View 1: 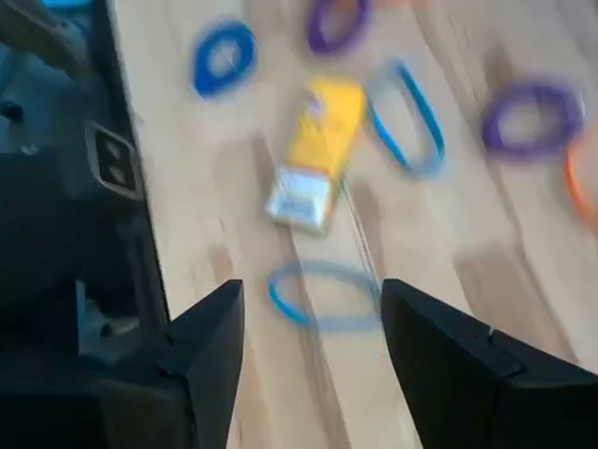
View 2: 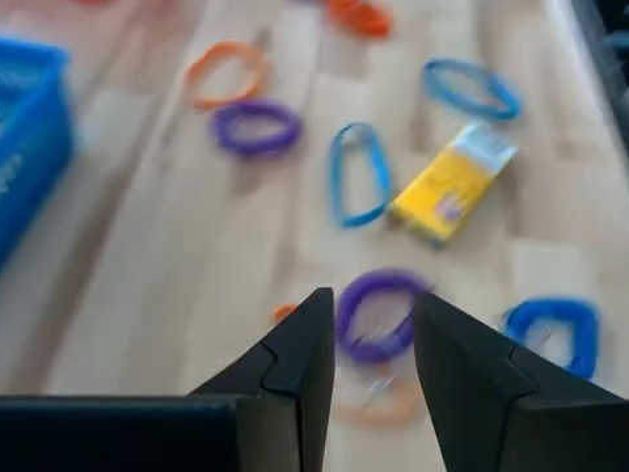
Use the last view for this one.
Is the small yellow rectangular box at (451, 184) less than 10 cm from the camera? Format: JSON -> {"estimate": false}
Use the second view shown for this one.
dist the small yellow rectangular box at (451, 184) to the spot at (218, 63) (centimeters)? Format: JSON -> {"estimate_cm": 18.6}
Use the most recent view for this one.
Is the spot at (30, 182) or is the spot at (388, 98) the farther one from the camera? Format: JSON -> {"estimate": "spot at (388, 98)"}
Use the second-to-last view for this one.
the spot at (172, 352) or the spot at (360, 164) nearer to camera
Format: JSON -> {"estimate": "spot at (172, 352)"}
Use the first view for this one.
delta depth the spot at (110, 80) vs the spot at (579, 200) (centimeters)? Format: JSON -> {"estimate_cm": 8.0}
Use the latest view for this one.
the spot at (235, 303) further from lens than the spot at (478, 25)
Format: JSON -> {"estimate": false}
